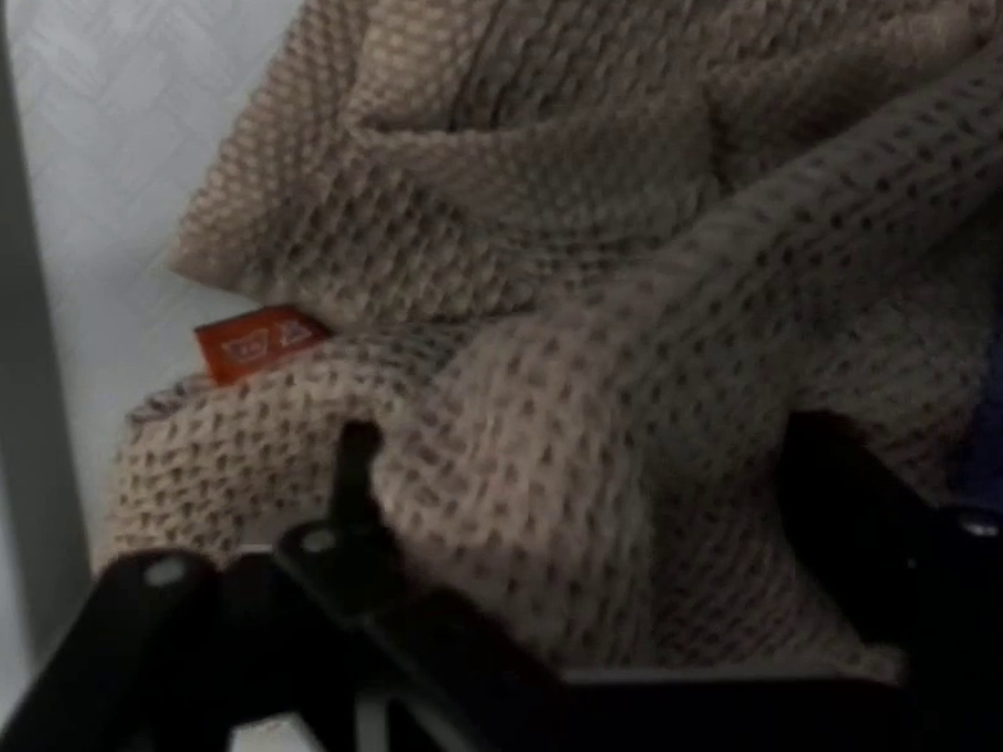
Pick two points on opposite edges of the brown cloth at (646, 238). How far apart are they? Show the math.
Real span ≈ 13.5 cm
Opposite edges: (227, 138), (989, 321)
Apparent span = √((989 - 227)² + (321 - 138)²) = 784 px
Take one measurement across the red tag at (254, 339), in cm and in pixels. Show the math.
Real span ≈ 2.2 cm
Opposite edges: (206, 359), (310, 317)
Apparent span = √((310 - 206)² + (359 - 317)²) = 112 px
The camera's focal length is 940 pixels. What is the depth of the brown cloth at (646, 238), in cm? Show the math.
Depth = focal length · real span / apparent span = 940 · 13.5 / 784 = 16.2 cm
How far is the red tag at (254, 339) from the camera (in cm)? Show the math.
Depth = focal length · real span / apparent span = 940 · 2.2 / 112 = 18.5 cm
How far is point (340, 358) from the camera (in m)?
0.161
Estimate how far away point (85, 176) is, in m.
0.174
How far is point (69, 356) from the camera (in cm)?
18.5
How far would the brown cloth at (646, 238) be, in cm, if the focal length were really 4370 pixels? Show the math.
Depth = focal length · real span / apparent span = 4370 · 13.5 / 784 = 75.2 cm
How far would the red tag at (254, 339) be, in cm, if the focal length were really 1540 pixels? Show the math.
Depth = focal length · real span / apparent span = 1540 · 2.2 / 112 = 30.3 cm
